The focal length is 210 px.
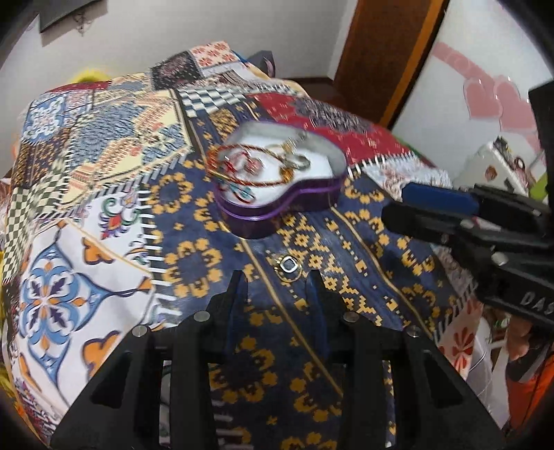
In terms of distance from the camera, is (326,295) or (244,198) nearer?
(326,295)

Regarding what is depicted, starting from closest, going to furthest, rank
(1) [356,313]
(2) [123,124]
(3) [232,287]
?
(1) [356,313] → (3) [232,287] → (2) [123,124]

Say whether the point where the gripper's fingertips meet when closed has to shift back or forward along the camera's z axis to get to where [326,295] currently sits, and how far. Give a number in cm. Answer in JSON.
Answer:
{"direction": "back", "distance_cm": 3.6}

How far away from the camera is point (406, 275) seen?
0.13 meters

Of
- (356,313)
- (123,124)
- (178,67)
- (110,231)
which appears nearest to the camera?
(356,313)

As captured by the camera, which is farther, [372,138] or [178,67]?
[178,67]

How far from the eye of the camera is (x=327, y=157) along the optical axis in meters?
0.16

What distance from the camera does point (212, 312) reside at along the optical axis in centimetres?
8.3

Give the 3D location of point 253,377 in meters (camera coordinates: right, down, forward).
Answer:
(-0.013, 0.086, 0.095)

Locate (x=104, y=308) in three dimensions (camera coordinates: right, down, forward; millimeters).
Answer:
(-112, 55, 95)

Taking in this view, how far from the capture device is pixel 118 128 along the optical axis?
19.3cm

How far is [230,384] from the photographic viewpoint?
0.09 metres

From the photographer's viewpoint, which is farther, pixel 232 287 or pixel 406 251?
pixel 406 251

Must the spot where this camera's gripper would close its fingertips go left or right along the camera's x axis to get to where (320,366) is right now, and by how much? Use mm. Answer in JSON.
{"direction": "right", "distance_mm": 25}

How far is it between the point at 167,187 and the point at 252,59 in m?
1.40

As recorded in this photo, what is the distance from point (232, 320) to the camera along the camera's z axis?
80 mm

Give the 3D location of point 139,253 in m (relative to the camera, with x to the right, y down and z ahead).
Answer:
(-0.103, 0.022, 0.132)

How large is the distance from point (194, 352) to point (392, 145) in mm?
288

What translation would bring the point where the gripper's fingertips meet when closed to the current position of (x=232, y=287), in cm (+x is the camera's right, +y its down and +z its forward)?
(-2.3, -0.3, -2.9)

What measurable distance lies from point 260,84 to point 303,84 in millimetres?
1724

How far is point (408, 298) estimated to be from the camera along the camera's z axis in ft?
0.40

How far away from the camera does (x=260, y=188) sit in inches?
5.65

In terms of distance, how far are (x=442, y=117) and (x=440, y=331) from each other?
1087 millimetres

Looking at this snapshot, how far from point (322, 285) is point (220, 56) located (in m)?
0.70

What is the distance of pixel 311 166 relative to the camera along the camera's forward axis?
162 mm

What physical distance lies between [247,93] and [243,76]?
30.6cm

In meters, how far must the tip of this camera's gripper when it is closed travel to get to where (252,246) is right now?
0.03
